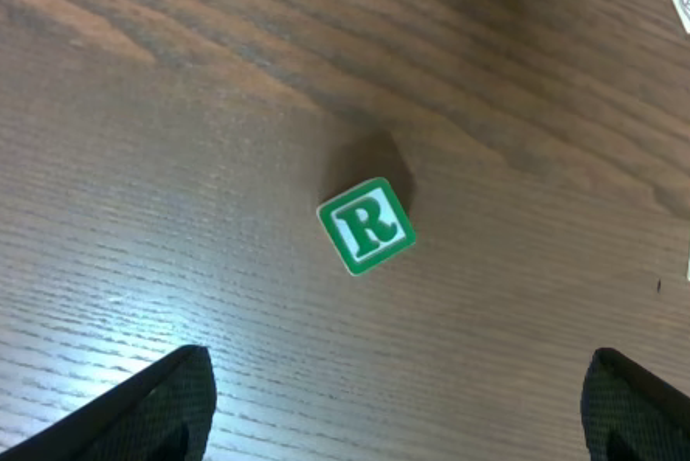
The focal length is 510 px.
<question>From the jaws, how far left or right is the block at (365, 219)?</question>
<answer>1.1 centimetres to the left</answer>
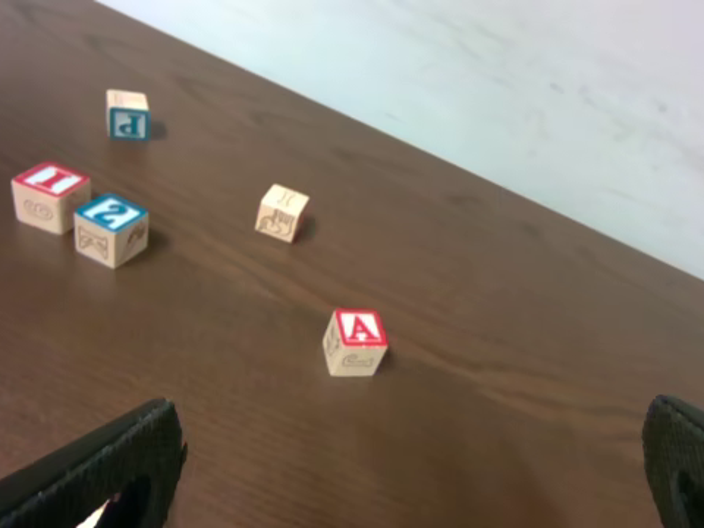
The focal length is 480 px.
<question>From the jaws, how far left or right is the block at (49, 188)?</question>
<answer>21.8 centimetres to the left</answer>
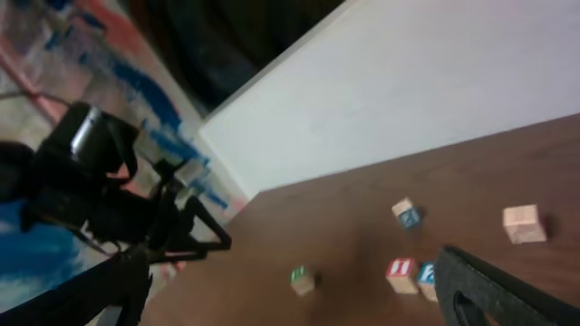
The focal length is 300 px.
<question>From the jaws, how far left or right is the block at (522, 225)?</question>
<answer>25.9 centimetres to the right</answer>
